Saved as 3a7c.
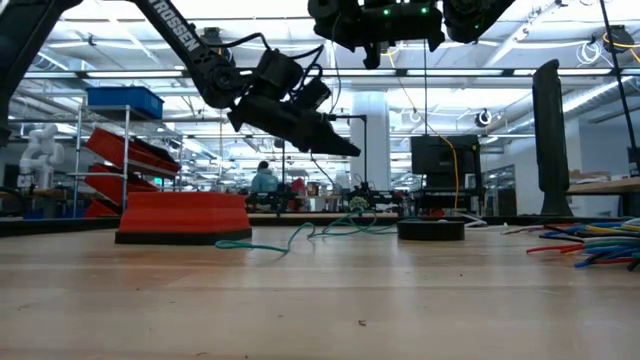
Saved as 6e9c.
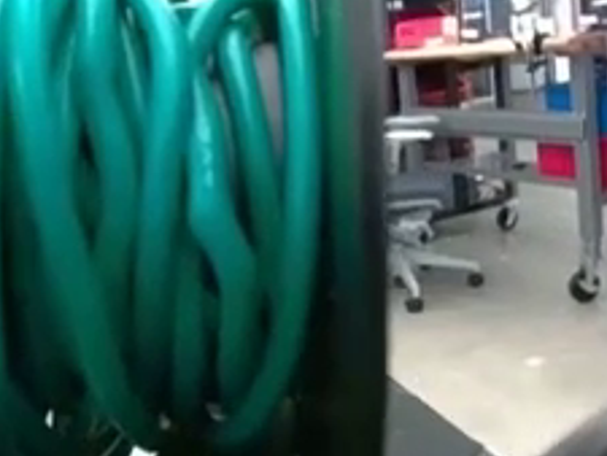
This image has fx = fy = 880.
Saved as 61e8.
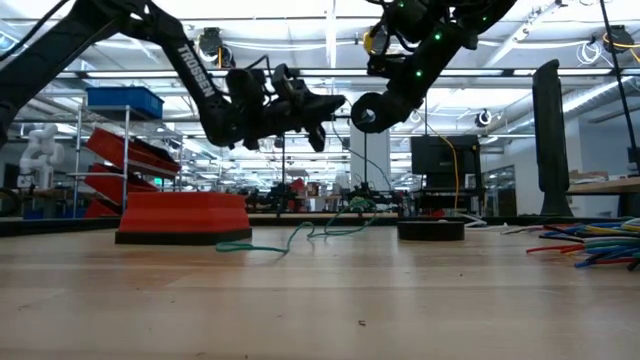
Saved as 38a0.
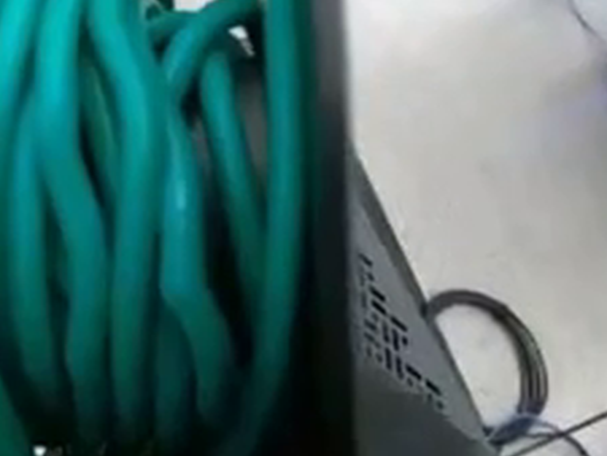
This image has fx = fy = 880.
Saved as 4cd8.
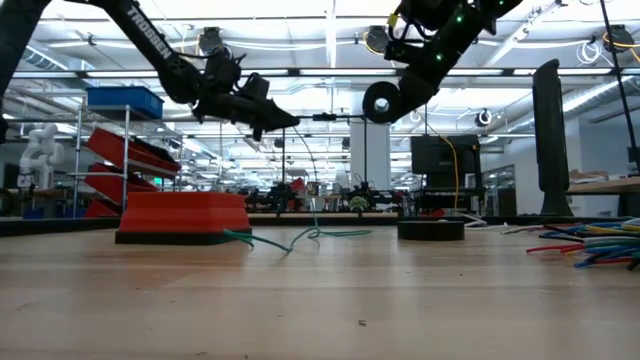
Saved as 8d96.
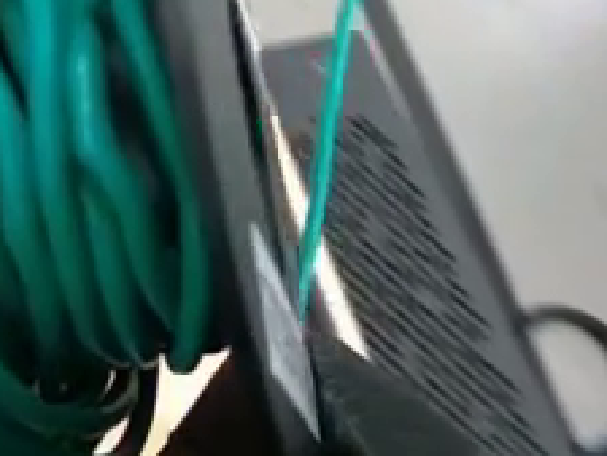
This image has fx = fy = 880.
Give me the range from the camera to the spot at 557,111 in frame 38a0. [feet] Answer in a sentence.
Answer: Its depth is about 6.7 ft.
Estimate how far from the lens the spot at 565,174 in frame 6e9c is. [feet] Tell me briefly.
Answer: Depth: 11.5 ft.
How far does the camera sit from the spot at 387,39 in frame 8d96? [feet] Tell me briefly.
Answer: About 5.2 ft from the camera.
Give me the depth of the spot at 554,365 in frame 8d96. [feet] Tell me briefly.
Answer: Maybe 5.0 ft.
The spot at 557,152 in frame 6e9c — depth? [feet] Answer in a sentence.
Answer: I'd say 11.7 ft.
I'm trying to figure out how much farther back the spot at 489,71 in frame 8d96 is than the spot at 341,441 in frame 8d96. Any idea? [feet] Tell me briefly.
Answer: By about 5.4 ft.
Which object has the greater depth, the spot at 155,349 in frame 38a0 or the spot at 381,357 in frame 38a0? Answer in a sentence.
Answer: The spot at 381,357 in frame 38a0 is more distant.
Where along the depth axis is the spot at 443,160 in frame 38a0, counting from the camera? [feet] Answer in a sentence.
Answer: The spot at 443,160 in frame 38a0 sits about 5.7 ft away.
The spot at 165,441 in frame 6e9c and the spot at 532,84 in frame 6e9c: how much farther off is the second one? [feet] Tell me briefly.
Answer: About 12.1 ft further away.
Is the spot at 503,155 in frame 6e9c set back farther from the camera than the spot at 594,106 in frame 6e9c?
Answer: Yes
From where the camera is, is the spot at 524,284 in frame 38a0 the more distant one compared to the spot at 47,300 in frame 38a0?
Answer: Yes
